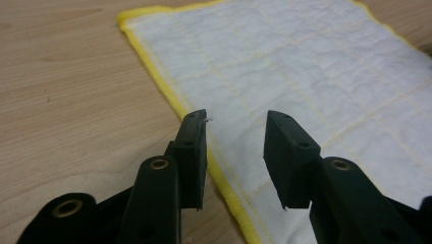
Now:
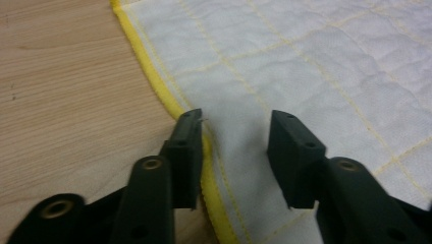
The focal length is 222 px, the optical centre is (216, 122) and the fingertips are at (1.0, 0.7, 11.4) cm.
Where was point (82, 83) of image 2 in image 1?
[103, 88]
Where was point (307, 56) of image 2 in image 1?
[274, 66]
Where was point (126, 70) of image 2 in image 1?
[138, 77]
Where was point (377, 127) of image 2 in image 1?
[324, 115]
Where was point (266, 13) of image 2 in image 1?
[242, 33]
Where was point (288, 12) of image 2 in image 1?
[259, 33]
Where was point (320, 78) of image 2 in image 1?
[284, 82]
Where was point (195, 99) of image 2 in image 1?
[193, 100]
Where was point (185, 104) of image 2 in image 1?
[186, 104]
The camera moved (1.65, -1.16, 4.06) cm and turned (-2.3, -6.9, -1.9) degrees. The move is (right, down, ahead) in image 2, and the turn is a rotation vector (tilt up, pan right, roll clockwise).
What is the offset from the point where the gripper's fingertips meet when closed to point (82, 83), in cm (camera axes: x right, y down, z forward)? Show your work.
Same point in image 1: (103, 88)
Lens distortion: small
With the camera's turn undone = (103, 88) rotated by (2.3, 6.9, 1.9) degrees = (135, 78)
Disparity in x = 135 - 82 = 53 px
Pixels from centre = 135 - 216 = -81 px
Depth = (focal length × move right - pixels from centre × move ahead) / disparity = (222 × 1.65 - (-81) × 4.06) / 53 = (366.3 - (-328.86)) / 53 = 695.16 / 53 = 13.1 cm
Right of the camera = (x - centre x) × depth / focal length = (82 - 216) × 13.1 / 222 = -7.9 cm
Down from the camera = (y - centre y) × depth / focal length = (83 - 122) × 13.1 / 222 = -2.3 cm
From the fingertips = (right, down, depth) - fingertips = (-7.9, -2.3, 13.1) - (1.0, 0.7, 11.4) = (-8.9, -3.0, 1.7) cm
Is that point where the fingertips would close? no
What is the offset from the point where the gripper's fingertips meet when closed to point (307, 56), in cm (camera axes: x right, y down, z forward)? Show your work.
Same point in image 1: (274, 66)
Lens distortion: small
With the camera's turn undone = (274, 66) rotated by (2.3, 6.9, 1.9) degrees = (307, 56)
Disparity in x = 307 - 307 = 0 px, too small to triangulate
Depth by eye ≈ 14.7 cm
Right of the camera = (x - centre x) × depth / focal length = (307 - 216) × 14.7 / 222 = 6.0 cm
Down from the camera = (y - centre y) × depth / focal length = (56 - 122) × 14.7 / 222 = -4.4 cm
From the fingertips = (right, down, depth) - fingertips = (6.0, -4.4, 14.7) - (1.0, 0.7, 11.4) = (5.0, -5.1, 3.3) cm
Is that point where the fingertips would close? no
